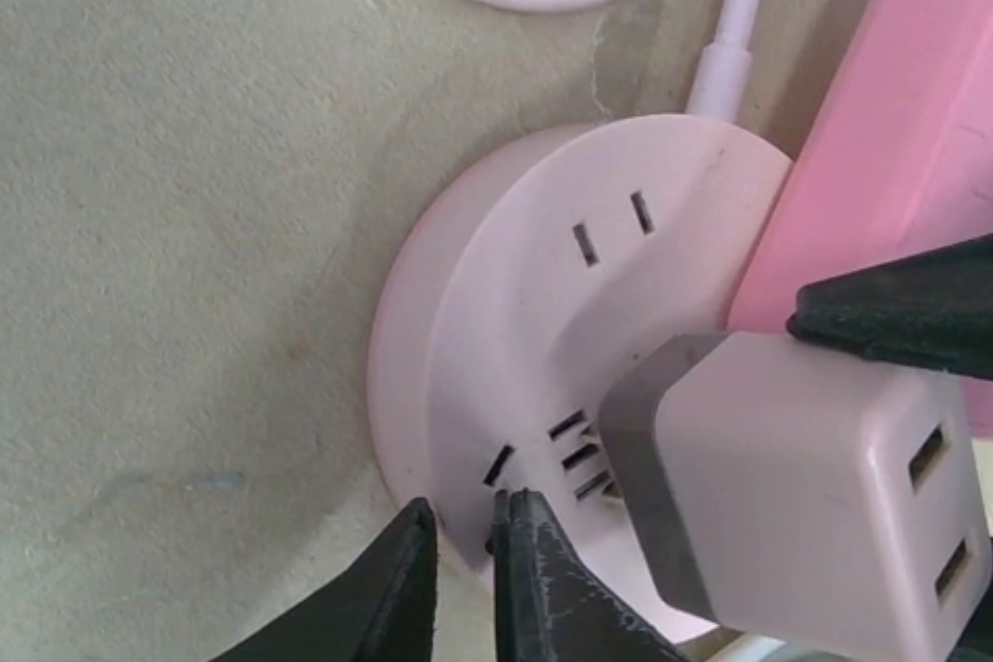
- Does the plug seen at (785, 446) sit on the left-hand side of the gripper in this picture?
- No.
